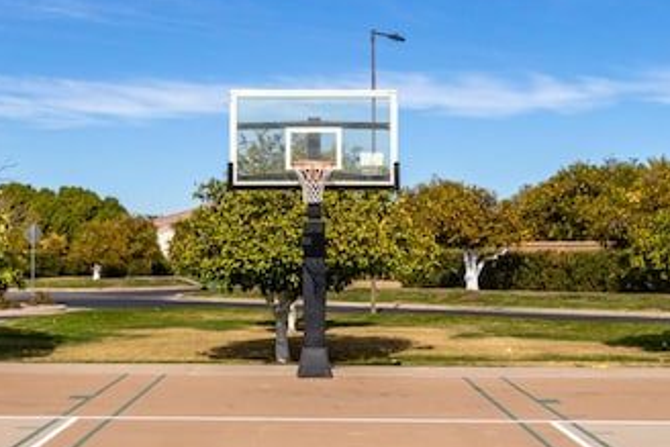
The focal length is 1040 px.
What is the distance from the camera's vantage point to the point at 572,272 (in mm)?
60453

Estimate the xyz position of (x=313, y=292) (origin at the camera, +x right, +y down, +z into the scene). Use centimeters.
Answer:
(-43, 138, 2064)

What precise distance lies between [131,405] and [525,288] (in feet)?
155

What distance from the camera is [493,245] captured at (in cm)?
6036

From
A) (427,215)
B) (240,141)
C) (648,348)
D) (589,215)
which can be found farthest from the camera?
(589,215)

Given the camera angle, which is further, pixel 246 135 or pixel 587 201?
pixel 587 201

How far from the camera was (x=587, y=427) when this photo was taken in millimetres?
15280

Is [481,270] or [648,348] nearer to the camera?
[648,348]

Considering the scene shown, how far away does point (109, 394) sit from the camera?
18271 millimetres

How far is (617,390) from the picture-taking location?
19654 millimetres

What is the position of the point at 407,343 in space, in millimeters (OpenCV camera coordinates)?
(2158, 3595, 31103)

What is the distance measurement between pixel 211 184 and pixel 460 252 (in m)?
40.3

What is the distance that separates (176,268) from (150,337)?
9.75 metres

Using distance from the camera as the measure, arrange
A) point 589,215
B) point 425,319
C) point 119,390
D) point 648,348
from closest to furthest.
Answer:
point 119,390
point 648,348
point 425,319
point 589,215

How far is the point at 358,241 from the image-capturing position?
2253cm

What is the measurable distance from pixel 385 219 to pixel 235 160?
148 inches

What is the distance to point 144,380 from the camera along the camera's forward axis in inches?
806

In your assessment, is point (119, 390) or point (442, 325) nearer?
point (119, 390)

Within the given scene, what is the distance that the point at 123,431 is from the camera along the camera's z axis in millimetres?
14448

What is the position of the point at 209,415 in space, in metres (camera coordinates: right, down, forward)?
(-1.93, 2.96, 15.98)

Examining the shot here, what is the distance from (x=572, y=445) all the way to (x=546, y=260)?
160 feet

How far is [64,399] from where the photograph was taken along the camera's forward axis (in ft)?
58.3

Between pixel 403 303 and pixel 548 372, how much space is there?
111 ft
